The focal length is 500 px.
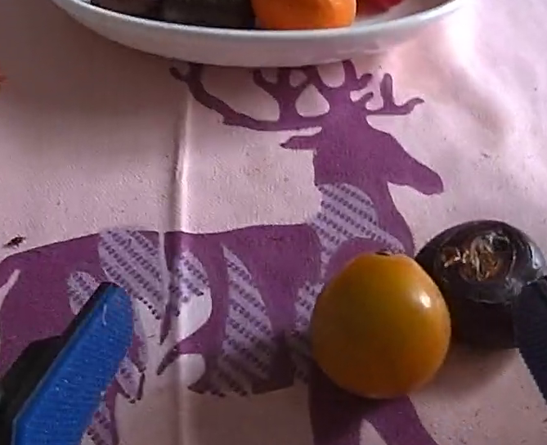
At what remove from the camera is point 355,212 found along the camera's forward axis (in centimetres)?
17.4

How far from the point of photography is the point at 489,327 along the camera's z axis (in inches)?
5.27

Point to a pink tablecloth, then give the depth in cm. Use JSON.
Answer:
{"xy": [2, 137], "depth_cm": 18.7}

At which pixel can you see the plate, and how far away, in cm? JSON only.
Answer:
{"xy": [132, 22], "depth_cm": 17.2}

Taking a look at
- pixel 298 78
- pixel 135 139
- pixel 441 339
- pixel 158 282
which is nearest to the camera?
pixel 441 339

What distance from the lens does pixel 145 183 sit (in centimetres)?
17.8

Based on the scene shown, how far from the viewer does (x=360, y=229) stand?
0.17m

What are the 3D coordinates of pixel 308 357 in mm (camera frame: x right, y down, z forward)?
(10, 40, 143)

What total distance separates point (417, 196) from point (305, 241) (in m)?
0.05

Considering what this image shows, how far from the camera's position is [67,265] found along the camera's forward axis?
0.514 feet

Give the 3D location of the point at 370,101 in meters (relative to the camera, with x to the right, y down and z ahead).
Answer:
(0.041, -0.051, 0.208)

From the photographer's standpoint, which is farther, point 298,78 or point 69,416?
point 298,78

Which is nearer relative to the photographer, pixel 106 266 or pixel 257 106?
pixel 106 266

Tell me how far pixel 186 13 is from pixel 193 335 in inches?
5.03

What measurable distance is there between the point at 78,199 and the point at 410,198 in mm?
120

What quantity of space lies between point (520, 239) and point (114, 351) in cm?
12.0

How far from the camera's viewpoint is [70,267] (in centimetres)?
15.6

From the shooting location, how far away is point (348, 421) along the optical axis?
132 millimetres

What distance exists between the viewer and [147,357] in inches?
5.55
